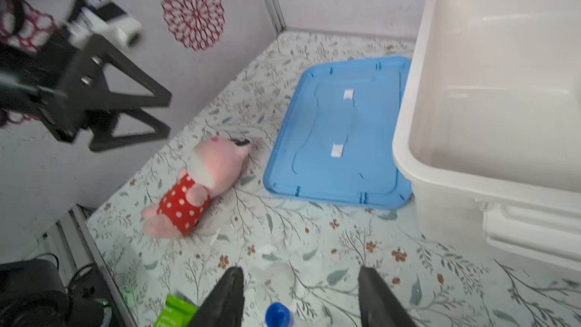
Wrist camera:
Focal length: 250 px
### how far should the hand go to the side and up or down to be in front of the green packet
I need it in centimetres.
16.6 centimeters to the left and 26.3 centimeters down

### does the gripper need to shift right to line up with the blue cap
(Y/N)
N

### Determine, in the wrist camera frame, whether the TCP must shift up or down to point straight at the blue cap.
down

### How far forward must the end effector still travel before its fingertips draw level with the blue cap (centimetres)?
3.9 centimeters

